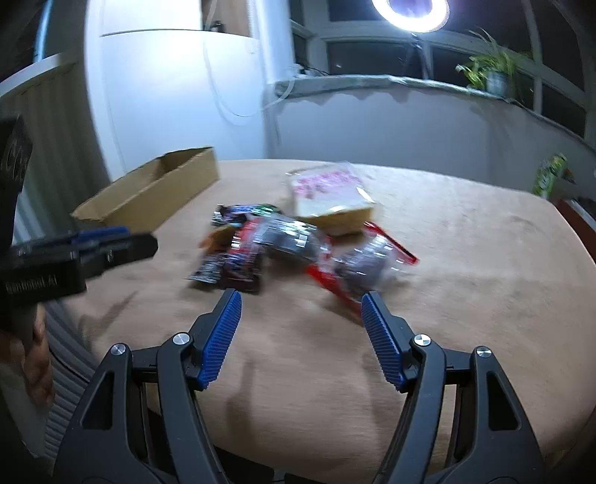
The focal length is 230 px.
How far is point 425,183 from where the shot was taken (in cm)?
32.1

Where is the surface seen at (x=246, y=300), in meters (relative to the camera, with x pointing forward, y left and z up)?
(0.172, 0.041, -0.051)

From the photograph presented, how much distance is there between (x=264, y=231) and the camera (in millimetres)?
186

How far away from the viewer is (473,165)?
616 mm

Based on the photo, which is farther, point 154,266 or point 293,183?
point 293,183

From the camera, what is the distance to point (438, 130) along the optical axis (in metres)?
0.610

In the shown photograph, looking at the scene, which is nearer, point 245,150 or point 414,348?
point 414,348

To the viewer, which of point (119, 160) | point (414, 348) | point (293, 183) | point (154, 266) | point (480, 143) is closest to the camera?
point (414, 348)

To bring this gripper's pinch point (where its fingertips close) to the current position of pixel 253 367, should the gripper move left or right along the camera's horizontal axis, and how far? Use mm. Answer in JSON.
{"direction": "left", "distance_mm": 30}

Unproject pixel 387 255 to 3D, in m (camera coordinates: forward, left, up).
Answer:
(0.158, -0.064, -0.014)

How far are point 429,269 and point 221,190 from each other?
1.074 feet

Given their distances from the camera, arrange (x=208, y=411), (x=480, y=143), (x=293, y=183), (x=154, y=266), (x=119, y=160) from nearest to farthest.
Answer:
(x=208, y=411)
(x=154, y=266)
(x=293, y=183)
(x=119, y=160)
(x=480, y=143)

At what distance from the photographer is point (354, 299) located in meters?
0.144

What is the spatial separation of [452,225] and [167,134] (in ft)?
1.897

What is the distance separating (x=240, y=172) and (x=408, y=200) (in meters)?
0.307

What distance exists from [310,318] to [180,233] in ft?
0.673

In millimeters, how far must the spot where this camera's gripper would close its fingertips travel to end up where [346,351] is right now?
47

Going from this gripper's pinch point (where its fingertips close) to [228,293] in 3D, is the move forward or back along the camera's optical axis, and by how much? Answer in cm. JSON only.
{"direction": "back", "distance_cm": 2.3}

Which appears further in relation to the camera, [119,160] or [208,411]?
[119,160]

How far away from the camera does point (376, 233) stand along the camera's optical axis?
0.187 meters

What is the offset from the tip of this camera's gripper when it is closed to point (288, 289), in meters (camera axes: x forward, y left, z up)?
(0.050, 0.010, -0.006)

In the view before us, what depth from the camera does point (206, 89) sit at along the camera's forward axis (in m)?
0.506

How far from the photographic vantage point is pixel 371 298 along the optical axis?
10.3cm

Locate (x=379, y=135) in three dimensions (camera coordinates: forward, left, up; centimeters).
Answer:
(71.1, -27.9, 35.0)

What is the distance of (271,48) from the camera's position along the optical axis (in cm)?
69.9

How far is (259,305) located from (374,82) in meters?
0.767

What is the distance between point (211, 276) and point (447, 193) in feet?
1.098
